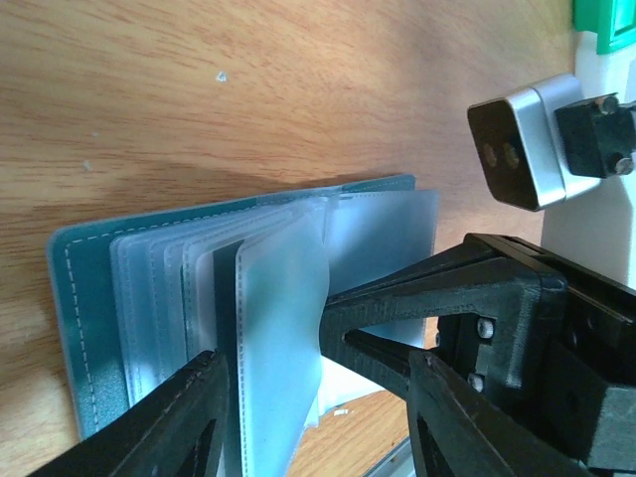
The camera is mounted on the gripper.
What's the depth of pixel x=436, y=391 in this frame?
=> 7.7 cm
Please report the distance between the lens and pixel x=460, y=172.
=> 24.2 cm
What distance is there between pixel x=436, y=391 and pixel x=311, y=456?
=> 13.4 cm
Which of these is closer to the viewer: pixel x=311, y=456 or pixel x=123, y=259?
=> Pixel x=123, y=259
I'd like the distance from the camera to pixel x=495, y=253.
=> 14.9 cm
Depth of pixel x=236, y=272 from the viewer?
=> 9.4 cm
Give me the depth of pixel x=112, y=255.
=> 9.5 cm
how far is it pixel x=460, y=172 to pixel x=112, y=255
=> 20.8 cm
